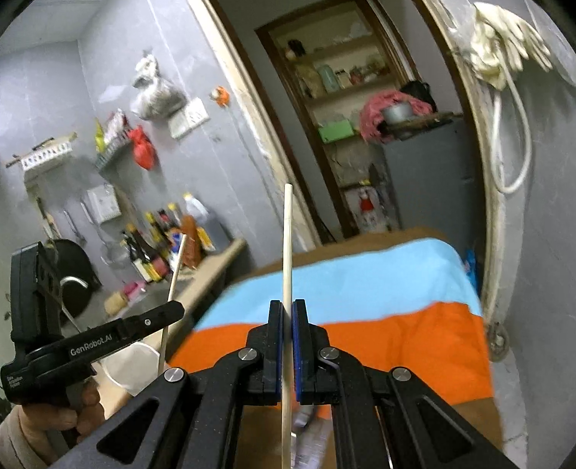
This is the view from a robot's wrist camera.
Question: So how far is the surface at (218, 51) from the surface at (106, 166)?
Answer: 729 mm.

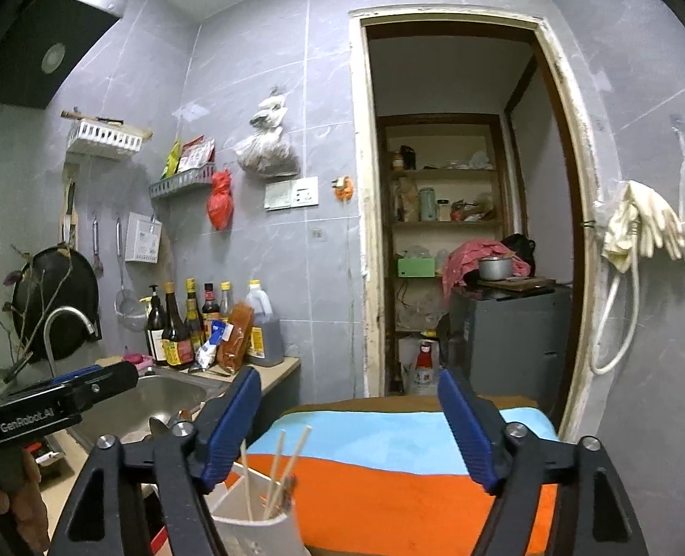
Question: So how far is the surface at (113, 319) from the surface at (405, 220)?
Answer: 1821 mm.

